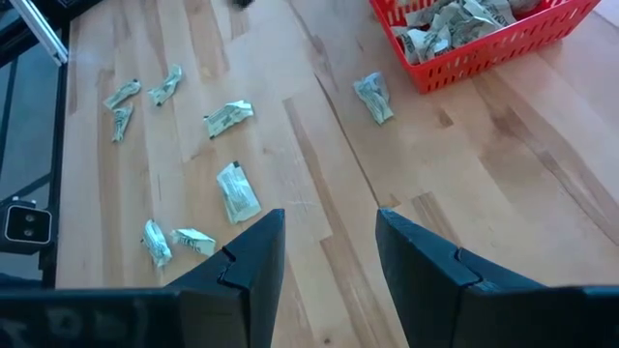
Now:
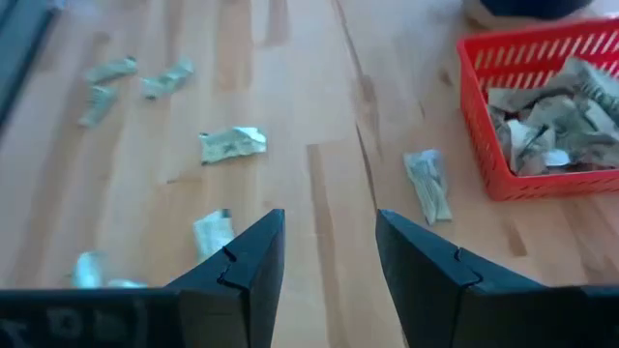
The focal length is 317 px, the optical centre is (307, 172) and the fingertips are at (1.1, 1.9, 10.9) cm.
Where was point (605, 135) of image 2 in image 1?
[474, 19]
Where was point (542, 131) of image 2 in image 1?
[437, 32]
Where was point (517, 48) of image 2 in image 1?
out of view
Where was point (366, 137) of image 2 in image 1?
[324, 80]
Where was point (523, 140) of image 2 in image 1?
[423, 42]
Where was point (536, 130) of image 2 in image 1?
[435, 32]
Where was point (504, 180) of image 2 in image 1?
[415, 72]
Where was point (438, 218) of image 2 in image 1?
[384, 118]
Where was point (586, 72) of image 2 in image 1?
out of view
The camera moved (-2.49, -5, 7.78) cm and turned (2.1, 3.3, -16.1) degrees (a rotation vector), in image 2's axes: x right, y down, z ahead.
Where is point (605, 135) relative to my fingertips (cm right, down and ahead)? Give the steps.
In image 1: (474, 19)
Lens distortion: small
Corrected for the turn = (474, 19) rotated by (-2.1, -3.3, 16.1) degrees = (482, 85)
Shift in x = 482 - 605 = -123 px
Pixels from centre = 482 - 307 = 175 px
Depth = (focal length * move right - pixels from centre * move ahead) / shift = (317 * (-2.49) - 175 * 7.78) / (-123) = (-789.33 - 1361.5) / (-123) = -2150.83 / (-123) = 17.5 cm
Right of the camera ≈ 16.8 cm
Down from the camera ≈ -2.1 cm
From the fingertips = (right, down, depth) - fingertips = (16.8, -2.1, 17.5) - (1.1, 1.9, 10.9) = (15.7, -4.0, 6.6) cm
Would the fingertips close on that exact spot? no
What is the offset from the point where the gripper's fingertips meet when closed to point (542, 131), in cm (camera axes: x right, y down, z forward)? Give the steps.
In image 1: (437, 32)
Lens distortion: small
Corrected for the turn = (437, 32) rotated by (-2.1, -3.3, 16.1) degrees = (445, 86)
Shift in x = 445 - 542 = -97 px
Pixels from centre = 445 - 307 = 138 px
Depth = (focal length * move right - pixels from centre * move ahead) / shift = (317 * (-2.49) - 138 * 7.78) / (-97) = (-789.33 - 1073.64) / (-97) = -1862.97 / (-97) = 19.2 cm
Right of the camera ≈ 14.5 cm
Down from the camera ≈ -2.5 cm
From the fingertips = (right, down, depth) - fingertips = (14.5, -2.5, 19.2) - (1.1, 1.9, 10.9) = (13.4, -4.4, 8.3) cm
Would the fingertips close on that exact spot? no
